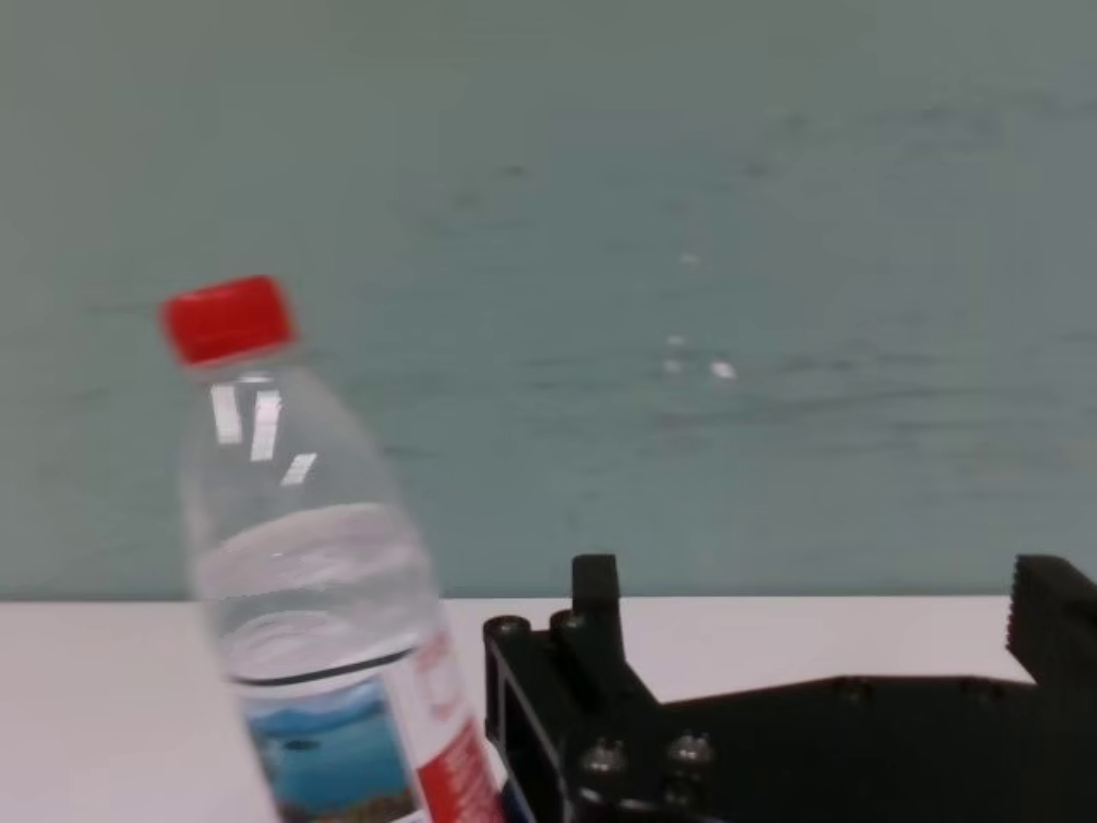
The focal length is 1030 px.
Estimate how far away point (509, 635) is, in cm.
14.7
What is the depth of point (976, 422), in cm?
47.9
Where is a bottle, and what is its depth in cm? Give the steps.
Location: (311, 564)
Endpoints: (199, 598), (418, 535)
Size in the image = sqrt((418 - 199)**2 + (598 - 535)**2) = 228 px
Actual size ~ 6.0 cm
Depth = focal length * actual size / size in the image = 1030 * 6.0 / 228 = 27.1 cm
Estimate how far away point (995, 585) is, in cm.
50.0
